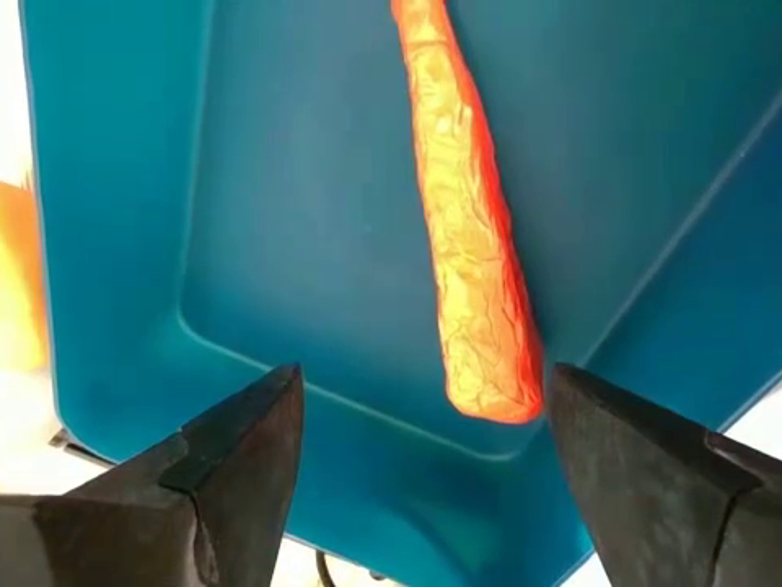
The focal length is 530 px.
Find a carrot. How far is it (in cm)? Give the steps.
Pixel: (470, 245)
Edge pixels: (425, 216), (507, 205)
Size in pixels = √((507 - 425)² + (216 - 205)²) = 83 px
True size ≈ 2.7 cm
Depth = focal length · true size / size in pixels = 530 · 2.7 / 83 = 17.2 cm
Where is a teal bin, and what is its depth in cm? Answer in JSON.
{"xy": [259, 196], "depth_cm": 20.3}
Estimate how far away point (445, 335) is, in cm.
17.5
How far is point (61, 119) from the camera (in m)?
0.13
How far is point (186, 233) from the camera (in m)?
0.22
